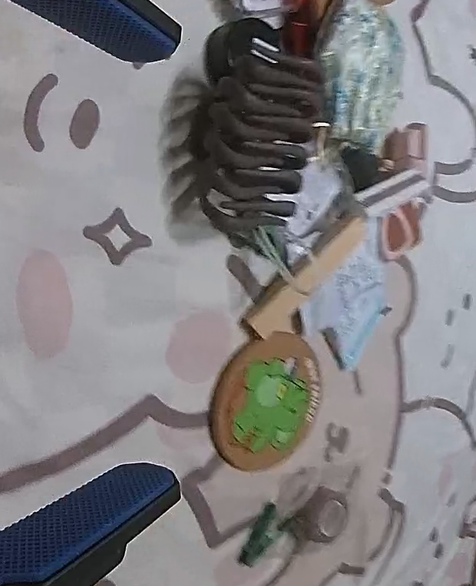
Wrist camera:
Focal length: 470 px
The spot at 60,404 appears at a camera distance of 0.217 meters.
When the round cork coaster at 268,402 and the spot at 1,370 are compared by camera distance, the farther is the round cork coaster at 268,402.
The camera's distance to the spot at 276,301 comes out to 0.288 meters.
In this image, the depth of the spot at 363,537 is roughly 0.411 meters.
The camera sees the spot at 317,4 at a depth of 0.256 meters.
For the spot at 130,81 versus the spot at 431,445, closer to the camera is the spot at 130,81.
